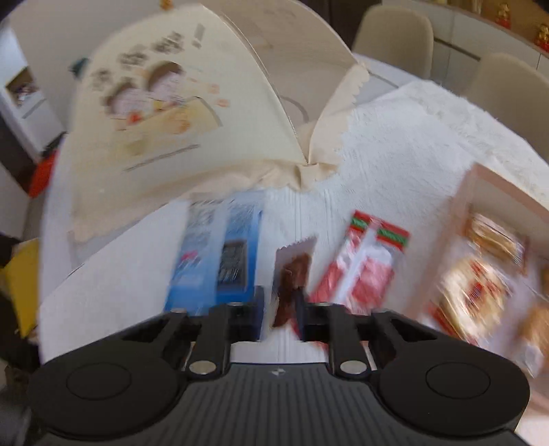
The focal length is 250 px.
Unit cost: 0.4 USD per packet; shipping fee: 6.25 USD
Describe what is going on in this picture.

A dark gripper reaches in over a white surface where a few packets are lying. A cream printed bag lies behind them, and an open box holding some packaged items is at the right. Pale chair backs can be seen in the background.

Roughly how much farther back than the spot at pixel <319, 356> is the blue packet at <223, 260> (centimetres)?

4.5 cm

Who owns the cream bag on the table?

The photo doesn't show who owns the bag, so I can't tell.

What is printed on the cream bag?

It has a faded print that looks like small cartoon faces or figures.

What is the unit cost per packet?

The unit cost is 0.4 USD per packet.

How far off is the large cream printed bag at <178, 113> from whoever took this picture (centimetres)?

28.3 cm

